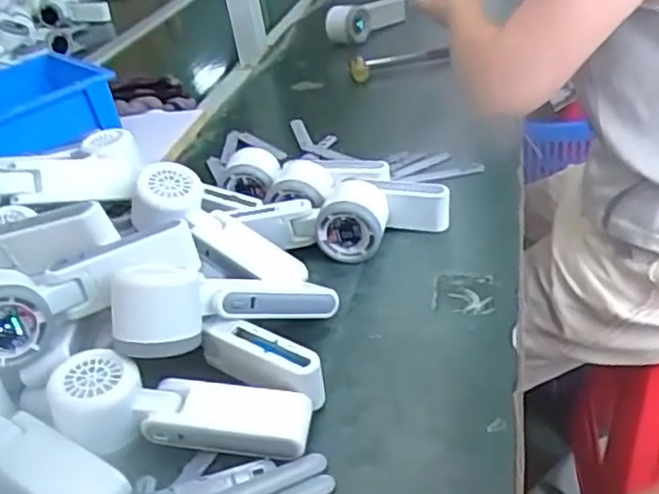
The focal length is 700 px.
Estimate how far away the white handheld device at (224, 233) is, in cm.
60.4
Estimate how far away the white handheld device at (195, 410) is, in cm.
45.6
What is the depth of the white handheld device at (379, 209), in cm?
63.2
